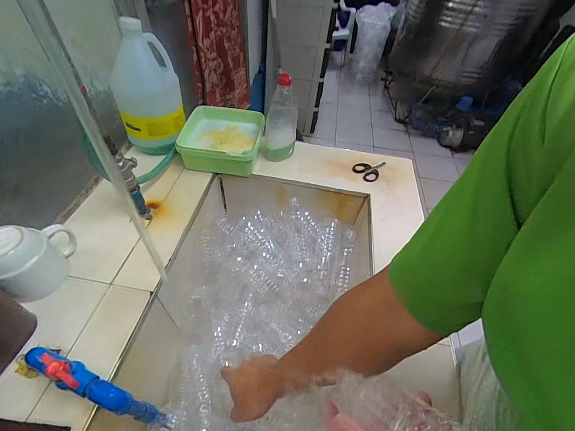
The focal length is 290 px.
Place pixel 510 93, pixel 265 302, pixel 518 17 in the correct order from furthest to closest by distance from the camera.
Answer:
pixel 510 93 → pixel 518 17 → pixel 265 302

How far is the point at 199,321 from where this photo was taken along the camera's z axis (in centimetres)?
65.0

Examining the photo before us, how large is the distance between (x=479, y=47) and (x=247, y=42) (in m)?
1.308

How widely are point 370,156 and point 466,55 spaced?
1.480 m

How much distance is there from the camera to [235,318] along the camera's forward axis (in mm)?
671

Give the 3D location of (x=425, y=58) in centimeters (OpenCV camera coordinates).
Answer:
(89.0, -101.1, 188.1)

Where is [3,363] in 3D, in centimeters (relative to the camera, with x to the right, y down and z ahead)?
(-40.4, 21.0, 41.4)

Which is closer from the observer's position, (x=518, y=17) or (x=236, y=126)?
(x=236, y=126)

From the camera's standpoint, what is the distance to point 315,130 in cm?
225.8

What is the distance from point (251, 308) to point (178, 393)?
8.60 inches

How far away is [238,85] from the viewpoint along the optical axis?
133.8 cm

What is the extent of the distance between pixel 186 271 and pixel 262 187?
0.895 ft

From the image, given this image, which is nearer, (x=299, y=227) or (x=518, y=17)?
(x=299, y=227)

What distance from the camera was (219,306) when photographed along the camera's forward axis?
2.191 feet

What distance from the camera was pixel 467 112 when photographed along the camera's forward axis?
187.3 centimetres

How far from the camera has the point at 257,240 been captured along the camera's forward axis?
69.4 cm

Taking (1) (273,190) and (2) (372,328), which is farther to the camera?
(1) (273,190)

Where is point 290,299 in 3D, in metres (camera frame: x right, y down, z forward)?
(0.006, 0.196, 0.682)

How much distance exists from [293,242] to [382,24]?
1.923m

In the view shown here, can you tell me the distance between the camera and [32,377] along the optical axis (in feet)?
1.345

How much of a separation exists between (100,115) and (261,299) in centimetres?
56.0

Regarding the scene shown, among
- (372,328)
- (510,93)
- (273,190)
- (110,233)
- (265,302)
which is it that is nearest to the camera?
(372,328)

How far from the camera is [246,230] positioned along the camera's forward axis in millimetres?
679
